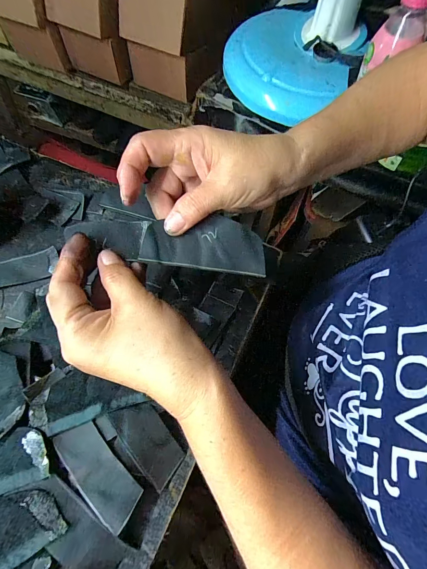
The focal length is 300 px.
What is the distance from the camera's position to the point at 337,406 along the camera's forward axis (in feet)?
0.779

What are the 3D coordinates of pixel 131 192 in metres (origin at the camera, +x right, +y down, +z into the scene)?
(-0.055, -0.062, 0.199)

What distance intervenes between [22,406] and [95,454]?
6.6 centimetres

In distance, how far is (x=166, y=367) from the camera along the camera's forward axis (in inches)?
6.53

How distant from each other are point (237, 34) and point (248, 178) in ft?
1.716

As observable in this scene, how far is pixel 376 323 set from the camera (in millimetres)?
218

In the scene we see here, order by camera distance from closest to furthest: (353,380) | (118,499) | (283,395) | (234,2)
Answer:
(118,499), (353,380), (283,395), (234,2)

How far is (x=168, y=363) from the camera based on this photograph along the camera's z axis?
16.6 centimetres

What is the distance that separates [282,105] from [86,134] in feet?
3.146

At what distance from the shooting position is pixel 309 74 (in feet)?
1.630

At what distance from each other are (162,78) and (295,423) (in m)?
0.833

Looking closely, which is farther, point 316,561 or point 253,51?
point 253,51

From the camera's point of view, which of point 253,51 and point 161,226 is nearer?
point 161,226

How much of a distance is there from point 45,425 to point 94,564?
96 mm

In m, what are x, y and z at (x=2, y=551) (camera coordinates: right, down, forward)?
(-0.130, 0.165, 0.183)

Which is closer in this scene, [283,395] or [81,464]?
[81,464]

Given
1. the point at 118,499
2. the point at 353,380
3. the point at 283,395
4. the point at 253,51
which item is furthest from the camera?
the point at 253,51

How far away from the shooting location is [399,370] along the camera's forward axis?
0.188 meters

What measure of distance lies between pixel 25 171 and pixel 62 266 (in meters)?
0.228

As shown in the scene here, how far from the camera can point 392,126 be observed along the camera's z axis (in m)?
0.265

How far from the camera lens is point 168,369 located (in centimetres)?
16.6

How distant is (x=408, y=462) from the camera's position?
162 mm

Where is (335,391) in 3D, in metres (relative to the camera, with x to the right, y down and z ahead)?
(0.100, 0.088, 0.243)
